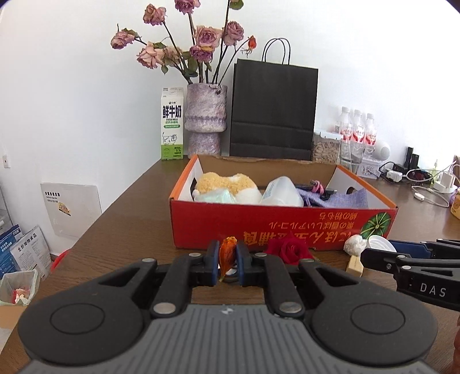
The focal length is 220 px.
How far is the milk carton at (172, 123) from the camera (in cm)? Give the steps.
Real size ≈ 7.2 cm
Edge pixels: (160, 123), (183, 123)
Size in pixels = 183 − 160 = 23 px
Depth = focal length × real size / size in pixels = 220 × 7.2 / 23 = 68.9 cm
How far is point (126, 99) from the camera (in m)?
0.690
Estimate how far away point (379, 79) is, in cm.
62.1
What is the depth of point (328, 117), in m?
0.702
